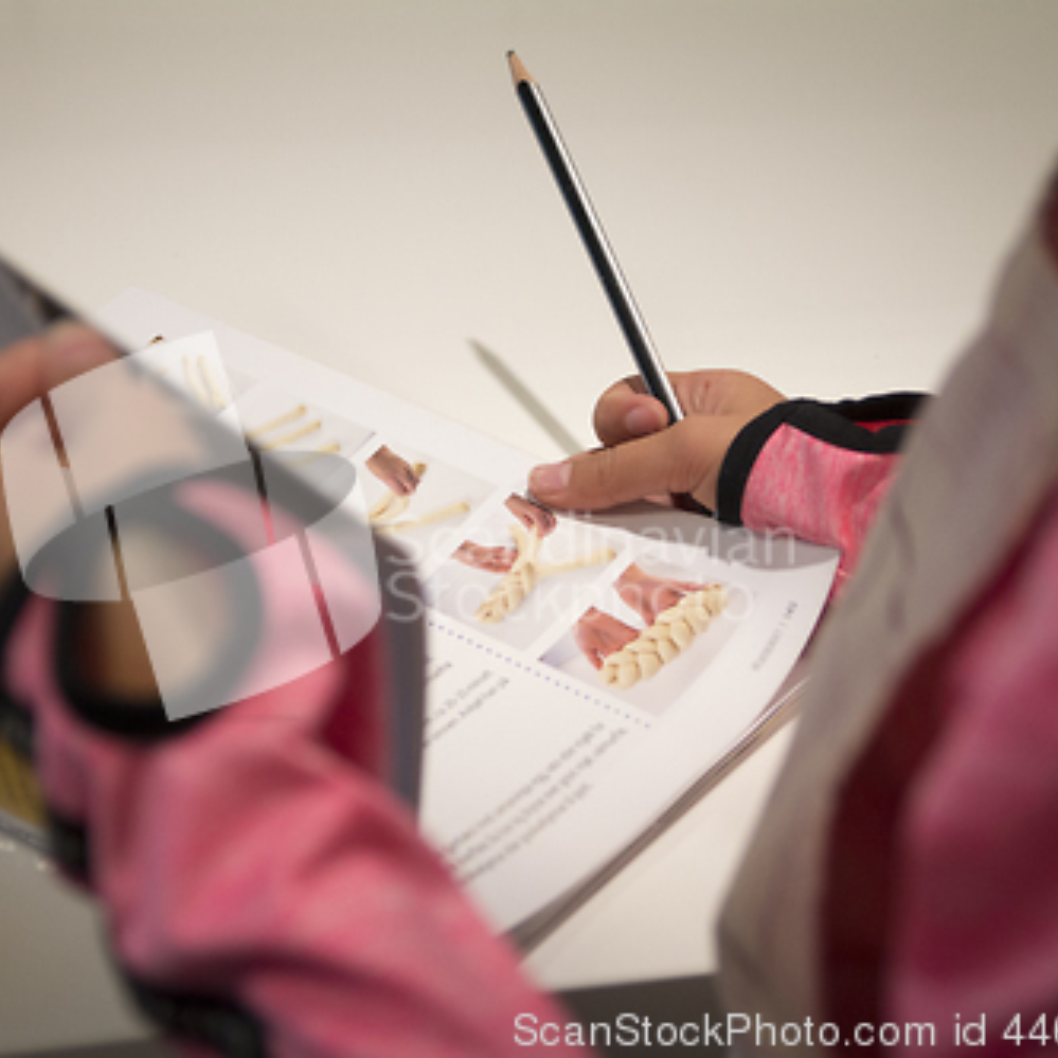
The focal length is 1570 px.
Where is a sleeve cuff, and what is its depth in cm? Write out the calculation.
Pixel: (821, 427)
Edges: (719, 471), (926, 395)
Apparent size = √((926 - 719)² + (471 - 395)²) = 221 px
Physical size ≈ 7.3 cm
Distance = focal length × physical size / apparent size = 1570 × 7.3 / 221 = 51.9 cm
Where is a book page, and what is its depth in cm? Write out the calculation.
Pixel: (532, 668)
Edges: (125, 293), (697, 783)
Apparent size = √((697 - 125)² + (783 - 293)²) = 753 px
Physical size ≈ 23.3 cm
Distance = focal length × physical size / apparent size = 1570 × 23.3 / 753 = 48.6 cm
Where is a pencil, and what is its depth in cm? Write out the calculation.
Pixel: (595, 239)
Edges: (509, 52), (678, 420)
Apparent size = √((678 - 509)² + (420 - 52)²) = 405 px
Physical size ≈ 14.7 cm
Distance = focal length × physical size / apparent size = 1570 × 14.7 / 405 = 57.0 cm
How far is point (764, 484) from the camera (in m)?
0.51
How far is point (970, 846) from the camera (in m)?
0.29
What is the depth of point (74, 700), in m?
0.34
